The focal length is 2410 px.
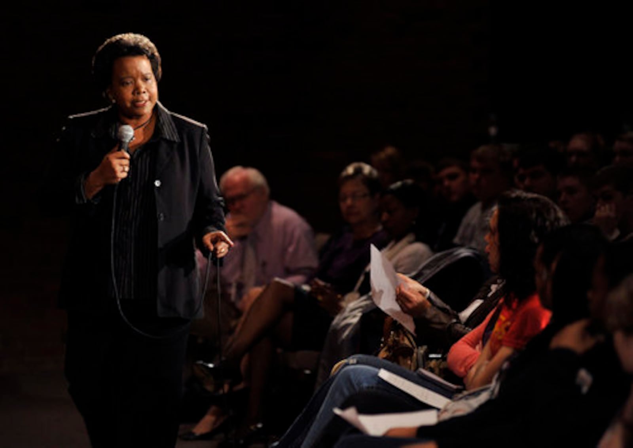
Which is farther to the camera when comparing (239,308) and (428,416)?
(239,308)

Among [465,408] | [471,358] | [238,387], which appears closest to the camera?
[465,408]

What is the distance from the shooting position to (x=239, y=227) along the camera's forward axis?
1203 centimetres

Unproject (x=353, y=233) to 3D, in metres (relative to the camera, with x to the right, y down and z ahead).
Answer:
(0.18, 0.05, 11.36)

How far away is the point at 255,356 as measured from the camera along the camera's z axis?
422 inches

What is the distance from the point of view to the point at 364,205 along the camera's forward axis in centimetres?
1123

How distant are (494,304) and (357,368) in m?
1.15

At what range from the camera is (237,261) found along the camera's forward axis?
12.0 meters

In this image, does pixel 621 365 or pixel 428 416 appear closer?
pixel 621 365

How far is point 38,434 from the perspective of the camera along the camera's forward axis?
10484mm

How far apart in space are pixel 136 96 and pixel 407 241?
12.0ft

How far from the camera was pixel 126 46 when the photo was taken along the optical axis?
6.93 meters

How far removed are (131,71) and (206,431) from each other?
3.97m

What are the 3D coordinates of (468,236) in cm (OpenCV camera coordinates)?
(80, 7, 1266)

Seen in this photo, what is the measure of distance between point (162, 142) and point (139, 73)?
225mm

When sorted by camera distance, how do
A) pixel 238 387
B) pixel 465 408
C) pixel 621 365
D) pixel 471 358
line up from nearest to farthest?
pixel 621 365, pixel 465 408, pixel 471 358, pixel 238 387

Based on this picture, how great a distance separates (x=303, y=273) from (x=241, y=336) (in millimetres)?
1467

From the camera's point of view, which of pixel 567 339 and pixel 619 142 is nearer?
pixel 567 339

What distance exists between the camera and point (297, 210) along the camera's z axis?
1539cm

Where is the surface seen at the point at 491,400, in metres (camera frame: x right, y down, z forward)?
(0.40, 0.40, 5.51)

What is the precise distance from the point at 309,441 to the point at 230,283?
16.8ft

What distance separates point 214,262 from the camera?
7.73 meters

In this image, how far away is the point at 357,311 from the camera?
970 cm
